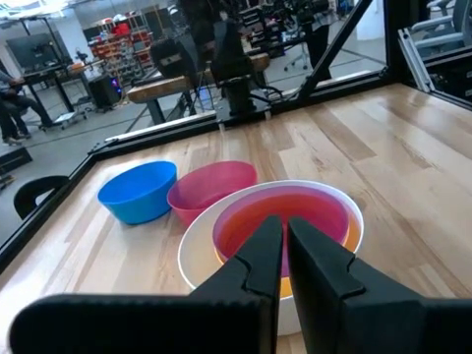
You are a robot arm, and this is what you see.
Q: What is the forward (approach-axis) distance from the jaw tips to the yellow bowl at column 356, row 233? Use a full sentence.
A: Along the tool axis, the yellow bowl at column 356, row 233 sits beyond the tool tip by 12.1 centimetres.
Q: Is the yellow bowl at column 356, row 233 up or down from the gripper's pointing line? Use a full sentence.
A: For pointing at the yellow bowl at column 356, row 233, the required vertical shift in the end effector's frame is down.
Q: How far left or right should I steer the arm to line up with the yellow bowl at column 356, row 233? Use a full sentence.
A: The lateral shift required before the jaws line up with the yellow bowl at column 356, row 233 is 6.8 centimetres to the right.
